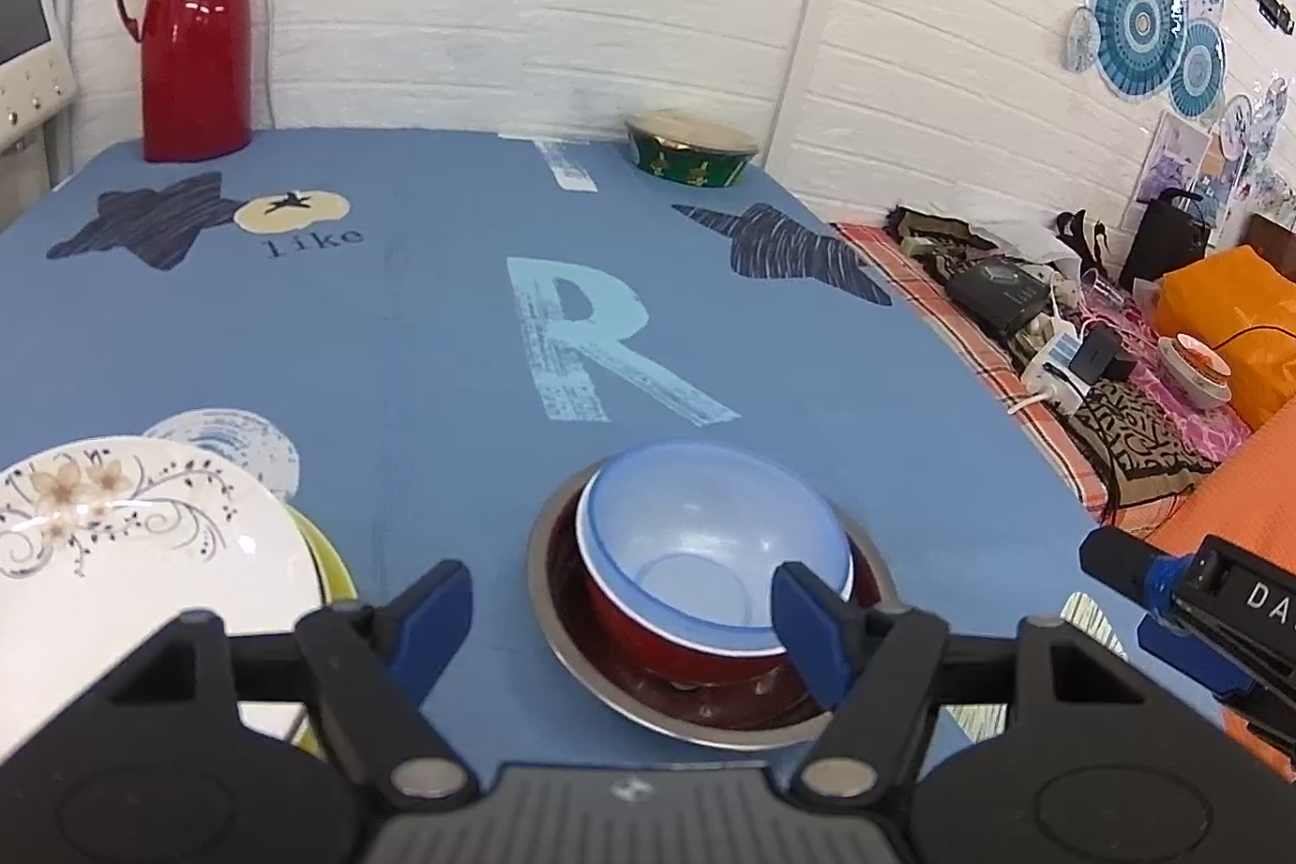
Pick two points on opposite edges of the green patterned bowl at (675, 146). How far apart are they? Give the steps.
Physical size ≈ 14.0 cm
Edge pixels: (628, 132), (744, 167)
Size in pixels = sqrt((744 - 628)^2 + (167 - 132)^2) = 121 px
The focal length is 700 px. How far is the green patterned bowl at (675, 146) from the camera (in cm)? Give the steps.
Depth = focal length * physical size / size in pixels = 700 * 14.0 / 121 = 81.0 cm
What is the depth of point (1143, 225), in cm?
115.7
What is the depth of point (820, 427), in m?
0.431
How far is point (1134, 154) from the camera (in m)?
1.065
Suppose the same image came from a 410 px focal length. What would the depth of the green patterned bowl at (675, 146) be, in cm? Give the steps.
Depth = focal length * physical size / size in pixels = 410 * 14.0 / 121 = 47.4 cm
